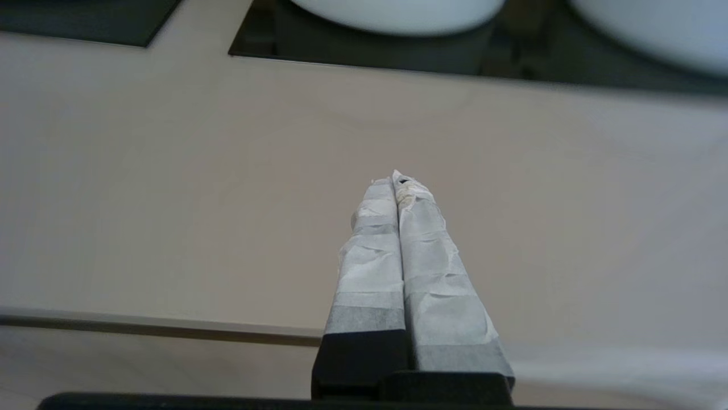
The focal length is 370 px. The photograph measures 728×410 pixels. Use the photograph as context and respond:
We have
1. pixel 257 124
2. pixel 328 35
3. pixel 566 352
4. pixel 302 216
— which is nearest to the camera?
pixel 566 352

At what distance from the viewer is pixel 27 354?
0.21 m

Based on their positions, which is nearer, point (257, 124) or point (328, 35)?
point (257, 124)

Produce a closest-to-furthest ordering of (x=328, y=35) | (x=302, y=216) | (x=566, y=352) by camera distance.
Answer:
(x=566, y=352) < (x=302, y=216) < (x=328, y=35)

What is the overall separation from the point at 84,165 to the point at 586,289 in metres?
0.38

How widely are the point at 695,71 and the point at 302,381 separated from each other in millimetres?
503

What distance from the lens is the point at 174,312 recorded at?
0.730 ft

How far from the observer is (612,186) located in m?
0.30

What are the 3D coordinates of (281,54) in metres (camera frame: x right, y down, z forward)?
(-0.086, -0.154, 0.370)

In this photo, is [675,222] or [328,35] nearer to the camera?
[675,222]

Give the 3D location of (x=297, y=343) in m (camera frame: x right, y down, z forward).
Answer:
(-0.041, 0.082, 0.219)

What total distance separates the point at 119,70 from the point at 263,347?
0.30 metres

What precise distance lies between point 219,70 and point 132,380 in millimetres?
274

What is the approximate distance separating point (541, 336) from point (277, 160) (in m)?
0.23

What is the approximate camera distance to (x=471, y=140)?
1.052 feet

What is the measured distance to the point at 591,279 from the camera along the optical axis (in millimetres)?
252

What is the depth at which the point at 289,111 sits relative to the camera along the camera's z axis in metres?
0.33

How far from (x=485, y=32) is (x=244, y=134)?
0.30m

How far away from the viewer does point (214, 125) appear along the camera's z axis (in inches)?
12.29

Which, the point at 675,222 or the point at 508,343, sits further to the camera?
the point at 675,222

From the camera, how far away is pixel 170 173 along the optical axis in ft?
0.92

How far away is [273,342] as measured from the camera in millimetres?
218

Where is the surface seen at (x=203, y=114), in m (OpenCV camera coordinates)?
(-0.143, -0.081, 0.319)
